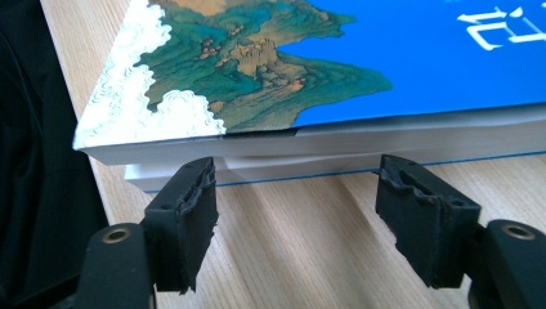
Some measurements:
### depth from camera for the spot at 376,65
about 9.7 cm

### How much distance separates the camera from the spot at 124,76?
about 10.7 cm

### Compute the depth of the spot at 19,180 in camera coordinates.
about 19.4 cm

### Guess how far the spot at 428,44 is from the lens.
about 9.8 cm

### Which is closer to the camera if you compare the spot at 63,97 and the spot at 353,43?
the spot at 353,43

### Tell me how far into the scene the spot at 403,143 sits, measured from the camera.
about 8.8 cm

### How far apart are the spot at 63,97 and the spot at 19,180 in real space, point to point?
about 6.9 cm

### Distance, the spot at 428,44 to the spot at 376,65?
about 2.0 cm

